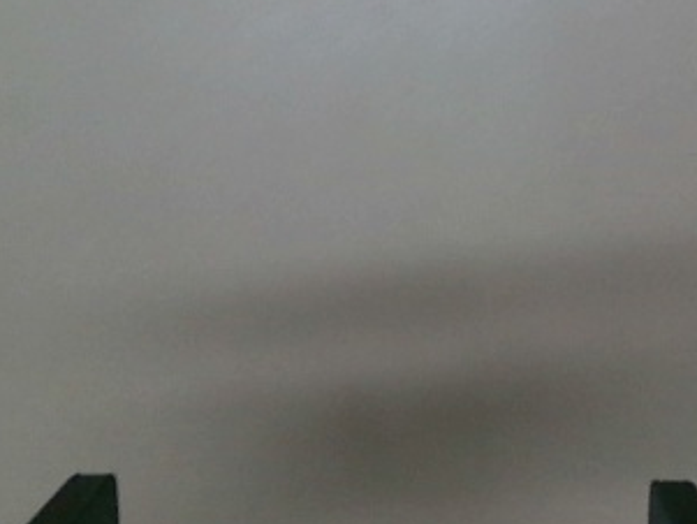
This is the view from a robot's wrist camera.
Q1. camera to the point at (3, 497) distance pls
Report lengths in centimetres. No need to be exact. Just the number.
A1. 51

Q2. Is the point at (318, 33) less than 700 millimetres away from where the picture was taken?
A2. yes

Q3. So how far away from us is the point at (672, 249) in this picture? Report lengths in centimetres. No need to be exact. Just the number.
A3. 45

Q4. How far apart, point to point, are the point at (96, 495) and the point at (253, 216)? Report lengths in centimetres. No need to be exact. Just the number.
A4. 32

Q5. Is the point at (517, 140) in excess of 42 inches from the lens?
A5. no

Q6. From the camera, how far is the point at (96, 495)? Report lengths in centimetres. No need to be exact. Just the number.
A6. 15

